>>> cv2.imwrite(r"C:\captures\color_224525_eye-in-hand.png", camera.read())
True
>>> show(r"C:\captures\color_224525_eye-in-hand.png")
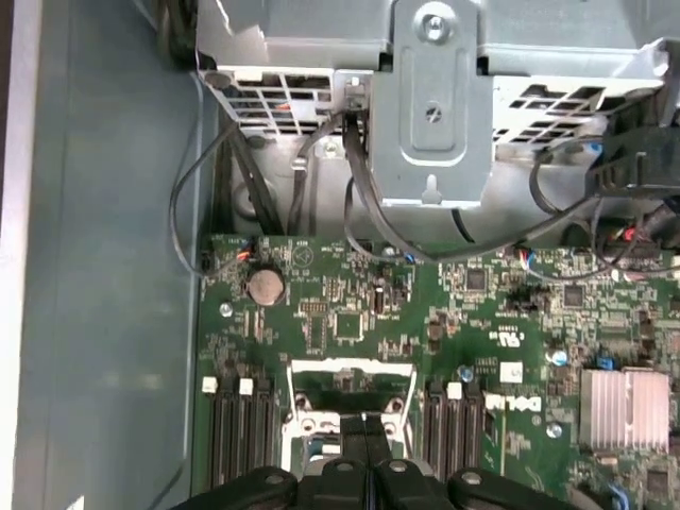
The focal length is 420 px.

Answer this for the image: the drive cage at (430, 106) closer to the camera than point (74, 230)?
nope
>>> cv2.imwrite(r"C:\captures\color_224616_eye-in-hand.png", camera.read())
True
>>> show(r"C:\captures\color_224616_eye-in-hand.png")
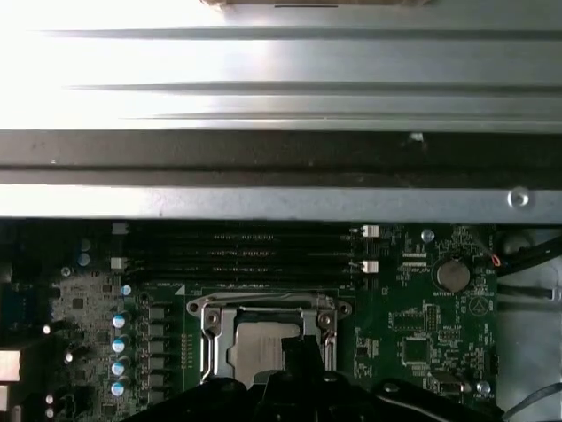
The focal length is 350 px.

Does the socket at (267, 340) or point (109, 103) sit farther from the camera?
point (109, 103)
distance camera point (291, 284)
21.8 cm
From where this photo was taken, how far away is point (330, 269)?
21.7 cm
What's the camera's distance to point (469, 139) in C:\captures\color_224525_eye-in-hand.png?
16.7 cm
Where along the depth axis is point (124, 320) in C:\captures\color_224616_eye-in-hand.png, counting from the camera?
21.2 cm
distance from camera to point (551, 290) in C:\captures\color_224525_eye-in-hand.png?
24.7 cm
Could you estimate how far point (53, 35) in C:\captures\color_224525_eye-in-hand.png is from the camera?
12.4 cm
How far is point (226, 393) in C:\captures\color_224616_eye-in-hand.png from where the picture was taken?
10.2 cm
